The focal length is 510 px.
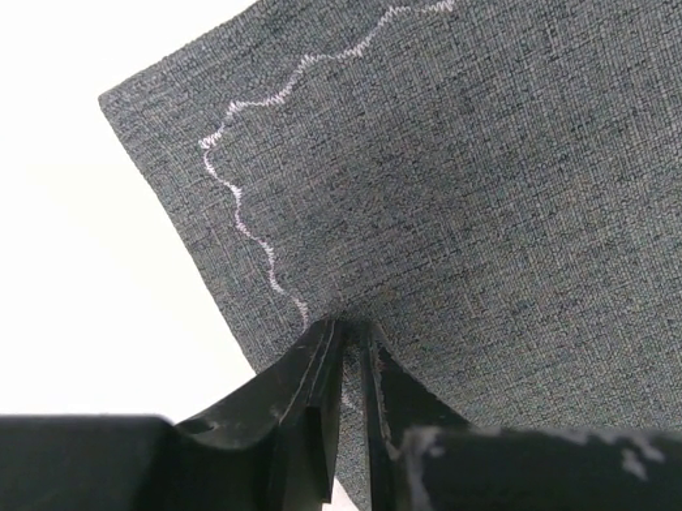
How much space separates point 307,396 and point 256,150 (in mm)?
70

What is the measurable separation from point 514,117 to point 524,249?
0.034 meters

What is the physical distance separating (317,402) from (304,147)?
6.7cm

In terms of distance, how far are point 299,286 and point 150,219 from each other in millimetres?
46

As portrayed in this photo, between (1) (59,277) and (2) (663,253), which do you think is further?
(1) (59,277)

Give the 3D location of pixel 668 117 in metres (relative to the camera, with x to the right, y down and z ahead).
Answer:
(0.077, -0.032, 0.116)

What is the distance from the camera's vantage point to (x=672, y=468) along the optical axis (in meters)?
0.031

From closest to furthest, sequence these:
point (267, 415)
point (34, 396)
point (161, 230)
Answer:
point (267, 415)
point (161, 230)
point (34, 396)

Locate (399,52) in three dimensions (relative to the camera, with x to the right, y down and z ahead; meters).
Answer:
(0.014, -0.048, 0.121)

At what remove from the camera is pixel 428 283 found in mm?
139

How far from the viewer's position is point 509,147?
0.124m

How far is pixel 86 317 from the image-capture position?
16.2cm

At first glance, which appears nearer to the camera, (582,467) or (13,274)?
(582,467)

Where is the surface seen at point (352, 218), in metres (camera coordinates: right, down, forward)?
(0.003, -0.010, 0.136)

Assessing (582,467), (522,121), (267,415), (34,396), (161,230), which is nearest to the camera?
(582,467)

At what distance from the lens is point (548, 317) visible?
0.451ft

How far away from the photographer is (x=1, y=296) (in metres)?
0.165

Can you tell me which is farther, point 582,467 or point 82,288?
point 82,288

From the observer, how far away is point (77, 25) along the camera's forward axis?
13.3cm

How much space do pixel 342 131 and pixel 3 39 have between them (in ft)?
0.302

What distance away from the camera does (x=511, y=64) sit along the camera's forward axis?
118mm

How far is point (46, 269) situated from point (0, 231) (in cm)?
1.7

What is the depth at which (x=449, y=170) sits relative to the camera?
0.128m
